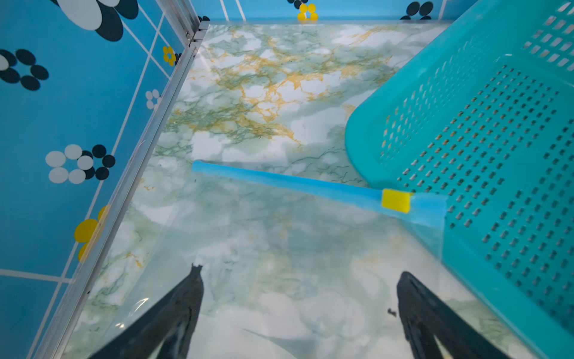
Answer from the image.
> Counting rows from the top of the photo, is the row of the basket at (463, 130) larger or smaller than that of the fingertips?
smaller
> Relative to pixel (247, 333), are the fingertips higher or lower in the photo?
higher
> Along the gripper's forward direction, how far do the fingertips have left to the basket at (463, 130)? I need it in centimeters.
17.5
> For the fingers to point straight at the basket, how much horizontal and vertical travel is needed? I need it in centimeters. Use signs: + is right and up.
[20.3, 1.7]
